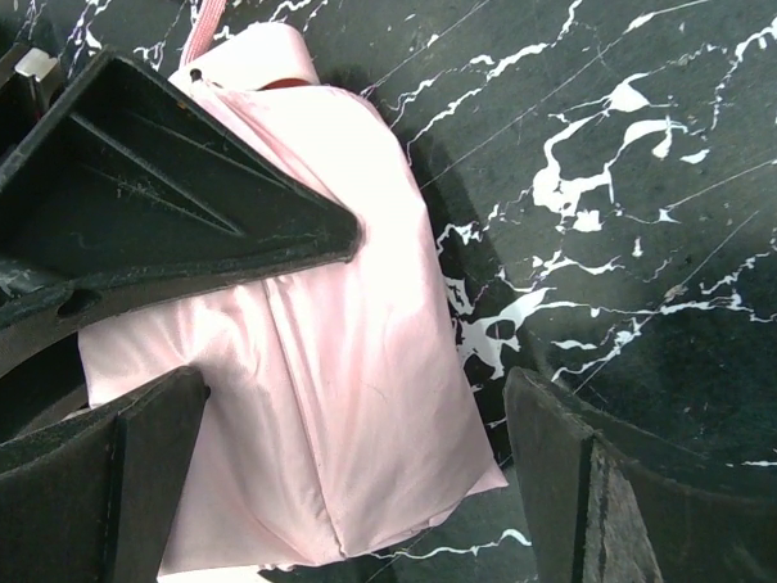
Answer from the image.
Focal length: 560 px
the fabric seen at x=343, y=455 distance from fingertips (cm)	2.0
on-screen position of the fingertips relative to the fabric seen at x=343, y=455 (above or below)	above
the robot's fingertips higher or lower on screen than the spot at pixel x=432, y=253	lower
